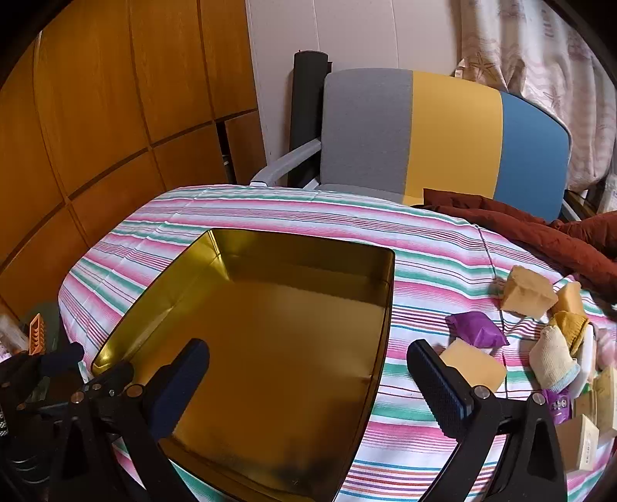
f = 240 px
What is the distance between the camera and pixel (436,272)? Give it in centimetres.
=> 33.1 cm
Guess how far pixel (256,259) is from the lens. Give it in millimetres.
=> 333 mm
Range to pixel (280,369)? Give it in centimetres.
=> 22.4 cm
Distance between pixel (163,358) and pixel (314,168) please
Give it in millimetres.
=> 927 mm
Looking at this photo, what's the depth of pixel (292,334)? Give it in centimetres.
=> 25.5 cm
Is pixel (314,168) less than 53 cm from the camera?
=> Nope
